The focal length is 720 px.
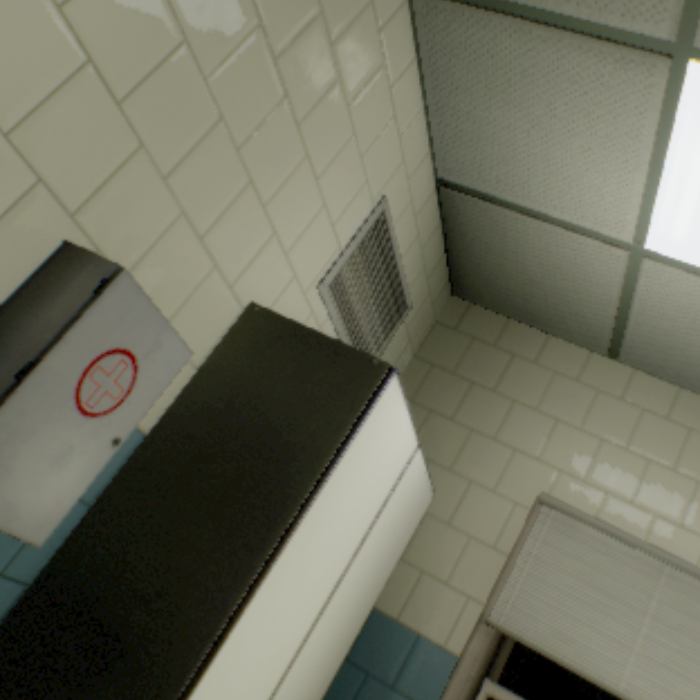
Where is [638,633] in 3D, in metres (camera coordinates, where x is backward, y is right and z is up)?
(-3.06, 1.28, -1.25)

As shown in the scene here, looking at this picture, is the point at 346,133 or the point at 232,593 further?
the point at 346,133

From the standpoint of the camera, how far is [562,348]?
385cm

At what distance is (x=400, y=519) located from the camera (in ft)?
9.47

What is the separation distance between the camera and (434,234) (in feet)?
11.8

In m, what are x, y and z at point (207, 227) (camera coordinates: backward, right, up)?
(-2.16, -0.40, 0.36)

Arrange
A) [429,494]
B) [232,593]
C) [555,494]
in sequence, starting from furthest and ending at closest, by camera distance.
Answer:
[555,494], [429,494], [232,593]

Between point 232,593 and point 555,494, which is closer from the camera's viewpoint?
point 232,593

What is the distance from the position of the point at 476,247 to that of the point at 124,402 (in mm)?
2199

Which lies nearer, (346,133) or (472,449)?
(346,133)

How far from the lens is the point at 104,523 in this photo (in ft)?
7.07

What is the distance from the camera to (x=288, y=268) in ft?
8.54

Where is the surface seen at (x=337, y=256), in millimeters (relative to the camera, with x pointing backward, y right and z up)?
(-2866, -29, 372)

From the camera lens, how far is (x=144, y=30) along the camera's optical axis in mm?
1704

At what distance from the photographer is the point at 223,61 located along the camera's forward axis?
194 centimetres

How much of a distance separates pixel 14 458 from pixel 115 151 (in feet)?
2.40

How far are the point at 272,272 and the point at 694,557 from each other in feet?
7.65

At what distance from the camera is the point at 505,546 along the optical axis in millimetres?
3409

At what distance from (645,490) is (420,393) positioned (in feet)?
4.13

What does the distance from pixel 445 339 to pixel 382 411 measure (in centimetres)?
186

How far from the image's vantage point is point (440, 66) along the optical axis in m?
2.70

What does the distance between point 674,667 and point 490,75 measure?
101 inches

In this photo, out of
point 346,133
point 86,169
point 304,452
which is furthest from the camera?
point 346,133
